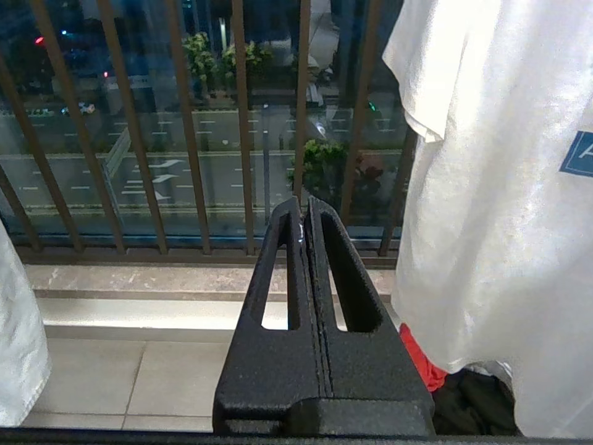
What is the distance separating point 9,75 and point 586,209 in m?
1.06

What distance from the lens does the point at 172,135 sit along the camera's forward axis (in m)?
0.94

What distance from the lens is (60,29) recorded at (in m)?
0.78

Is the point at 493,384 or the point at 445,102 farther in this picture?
the point at 493,384

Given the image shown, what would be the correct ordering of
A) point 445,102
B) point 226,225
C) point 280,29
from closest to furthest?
point 445,102, point 280,29, point 226,225

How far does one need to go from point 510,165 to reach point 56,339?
4.303 ft

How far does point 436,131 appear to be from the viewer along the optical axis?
1.522 feet

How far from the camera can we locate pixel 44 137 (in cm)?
93.5

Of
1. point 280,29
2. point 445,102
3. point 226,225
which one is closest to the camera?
point 445,102

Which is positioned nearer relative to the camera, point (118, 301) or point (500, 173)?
point (500, 173)

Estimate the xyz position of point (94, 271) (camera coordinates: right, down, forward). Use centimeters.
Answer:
(-58.1, 14.1, 111.4)

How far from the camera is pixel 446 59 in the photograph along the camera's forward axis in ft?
1.40

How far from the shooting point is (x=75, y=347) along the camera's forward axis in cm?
118.7

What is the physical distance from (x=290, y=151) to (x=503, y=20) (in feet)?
2.01

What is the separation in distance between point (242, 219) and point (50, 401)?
0.75 m

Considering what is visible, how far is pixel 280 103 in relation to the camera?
0.90 m

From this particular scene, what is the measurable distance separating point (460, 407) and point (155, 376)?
0.81m

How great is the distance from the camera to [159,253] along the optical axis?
3.720 feet

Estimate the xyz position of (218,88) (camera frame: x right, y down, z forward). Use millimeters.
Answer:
(-171, -295, 872)

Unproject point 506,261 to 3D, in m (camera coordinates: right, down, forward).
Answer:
(0.249, 0.047, 0.496)

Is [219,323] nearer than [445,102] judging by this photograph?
No

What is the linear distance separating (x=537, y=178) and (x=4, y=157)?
1134mm

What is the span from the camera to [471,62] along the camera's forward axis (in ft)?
1.41
